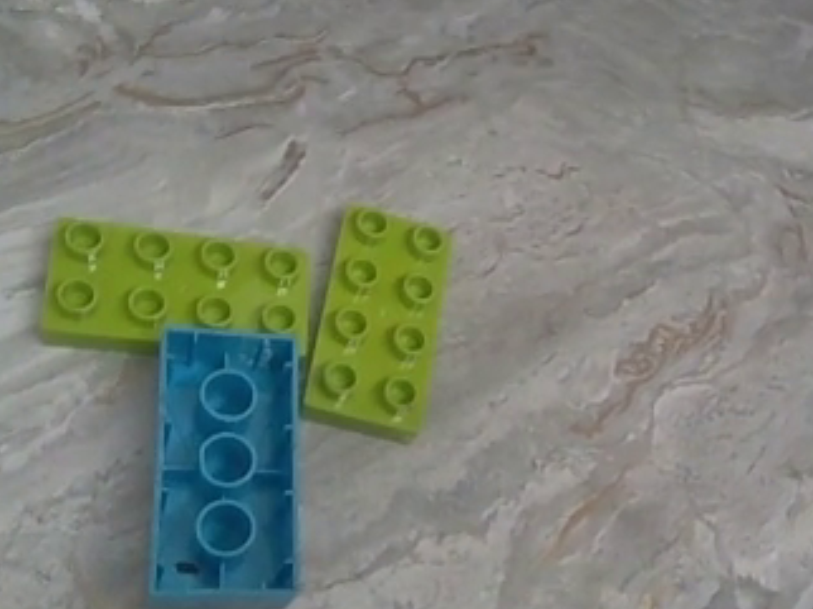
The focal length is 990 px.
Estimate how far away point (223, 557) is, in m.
0.218
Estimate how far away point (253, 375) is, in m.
0.241
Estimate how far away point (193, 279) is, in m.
0.253
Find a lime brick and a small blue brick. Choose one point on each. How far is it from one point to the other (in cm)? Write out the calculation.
Lime brick: at (122, 284), depth ≈ 24.5 cm
Small blue brick: at (228, 385), depth ≈ 23.6 cm
Offset across the image ≈ 3.9 cm
Depth offset = 24.5 − 23.6 = 0.9 cm
Distance = √(offset across the image² + depth offset²) = √(3.9² + 0.9²) = 4.0 cm
